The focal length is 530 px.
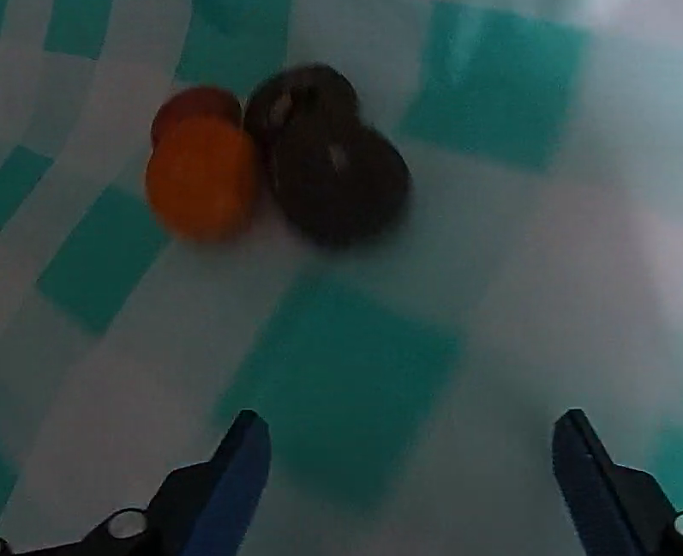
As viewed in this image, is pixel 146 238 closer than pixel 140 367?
No

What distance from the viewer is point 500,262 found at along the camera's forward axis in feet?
0.49

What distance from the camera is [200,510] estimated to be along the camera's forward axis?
8.1 centimetres

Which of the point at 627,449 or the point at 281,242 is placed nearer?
the point at 627,449

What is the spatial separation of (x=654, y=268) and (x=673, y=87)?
6.0cm

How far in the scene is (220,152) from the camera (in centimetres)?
16.1

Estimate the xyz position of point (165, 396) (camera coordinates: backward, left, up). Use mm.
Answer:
(-155, 56, -36)

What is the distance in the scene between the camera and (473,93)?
17.2cm

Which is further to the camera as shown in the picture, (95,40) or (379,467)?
(95,40)

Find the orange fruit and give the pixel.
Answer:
(200, 177)

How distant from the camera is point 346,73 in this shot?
192mm

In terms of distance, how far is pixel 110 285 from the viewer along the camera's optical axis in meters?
0.19

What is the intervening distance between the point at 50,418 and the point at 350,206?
0.424 ft

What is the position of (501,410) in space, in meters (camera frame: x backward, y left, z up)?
(-0.127, -0.041, -0.034)

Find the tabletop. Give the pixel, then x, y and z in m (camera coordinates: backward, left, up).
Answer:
(580, 277), at (-0.139, -0.068, 0.000)

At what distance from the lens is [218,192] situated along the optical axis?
162 millimetres

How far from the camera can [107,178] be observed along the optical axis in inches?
8.65

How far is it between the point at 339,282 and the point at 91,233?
0.12 meters

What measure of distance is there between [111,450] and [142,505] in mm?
22
